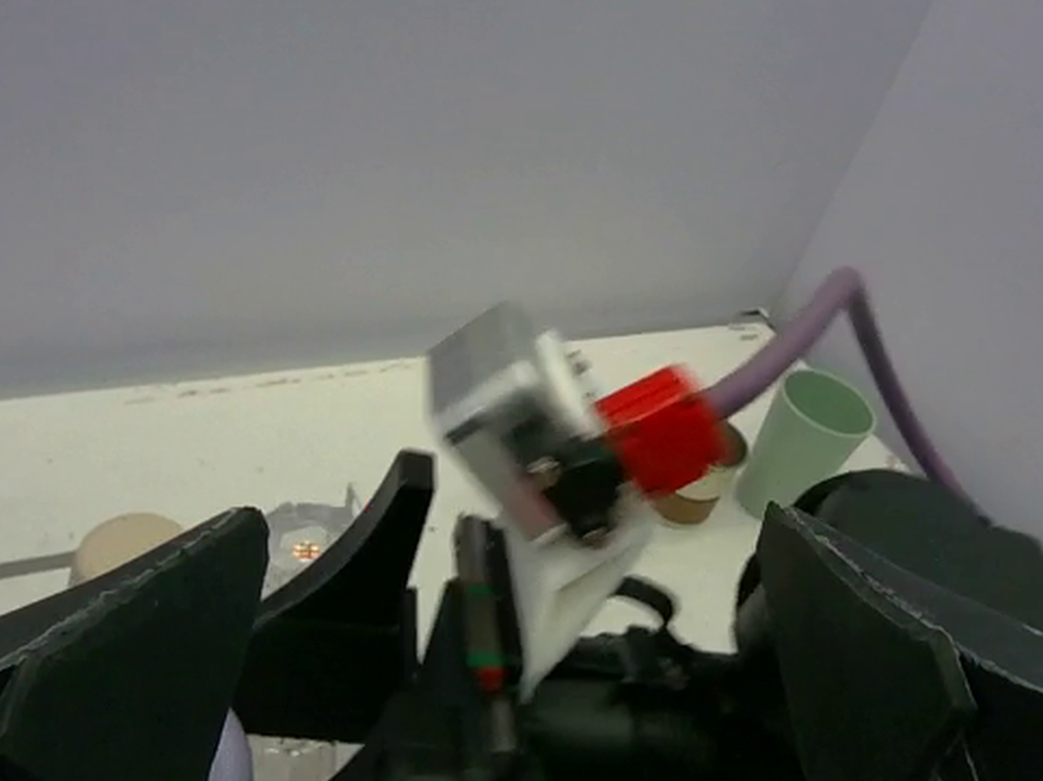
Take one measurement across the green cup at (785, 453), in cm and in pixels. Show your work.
True span: about 14.5 cm
Endpoints: (741, 503), (848, 382)
Apparent span = sqrt((848 - 741)^2 + (503 - 382)^2) = 162 px
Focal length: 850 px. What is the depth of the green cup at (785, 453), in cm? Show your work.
Distance from the camera = focal length * true span / apparent span = 850 * 14.5 / 162 = 76.1 cm
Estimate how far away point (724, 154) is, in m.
0.875
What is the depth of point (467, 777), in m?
0.154
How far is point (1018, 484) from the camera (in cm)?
85.4
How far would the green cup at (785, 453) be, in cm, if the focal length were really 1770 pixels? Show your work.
Distance from the camera = focal length * true span / apparent span = 1770 * 14.5 / 162 = 158.4 cm
